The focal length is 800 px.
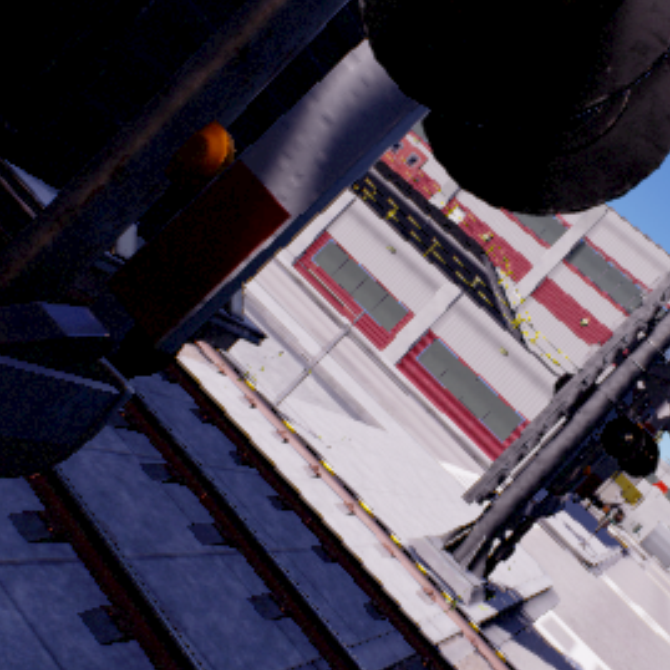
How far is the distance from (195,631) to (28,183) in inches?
136

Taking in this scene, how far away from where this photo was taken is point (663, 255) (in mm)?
43079

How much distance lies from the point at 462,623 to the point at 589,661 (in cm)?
753

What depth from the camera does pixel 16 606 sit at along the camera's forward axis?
4.93 m

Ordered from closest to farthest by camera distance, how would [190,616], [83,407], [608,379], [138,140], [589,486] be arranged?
[138,140], [83,407], [190,616], [608,379], [589,486]

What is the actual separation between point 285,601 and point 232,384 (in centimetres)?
576

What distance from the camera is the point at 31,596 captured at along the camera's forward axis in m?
5.09

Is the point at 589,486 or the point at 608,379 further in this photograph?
the point at 589,486

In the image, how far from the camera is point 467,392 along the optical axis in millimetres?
37686

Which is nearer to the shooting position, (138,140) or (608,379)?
(138,140)

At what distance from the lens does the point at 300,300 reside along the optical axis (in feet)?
111

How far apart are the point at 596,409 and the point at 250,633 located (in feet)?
23.7

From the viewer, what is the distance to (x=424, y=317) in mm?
39089

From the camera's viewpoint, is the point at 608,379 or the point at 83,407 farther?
the point at 608,379

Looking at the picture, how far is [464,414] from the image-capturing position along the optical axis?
123ft

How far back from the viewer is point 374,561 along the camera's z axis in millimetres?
10347

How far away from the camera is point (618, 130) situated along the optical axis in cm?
202

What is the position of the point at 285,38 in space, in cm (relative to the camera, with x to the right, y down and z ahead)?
(-11, -78, 216)

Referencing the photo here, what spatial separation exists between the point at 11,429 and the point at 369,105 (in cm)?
127

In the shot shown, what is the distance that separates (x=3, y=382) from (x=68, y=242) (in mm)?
379

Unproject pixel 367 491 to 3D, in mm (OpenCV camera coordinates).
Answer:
(636, 2571, 13216)

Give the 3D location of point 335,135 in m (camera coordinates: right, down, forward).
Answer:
(0.02, -0.50, 2.03)

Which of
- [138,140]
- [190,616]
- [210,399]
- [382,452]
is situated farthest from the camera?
[382,452]
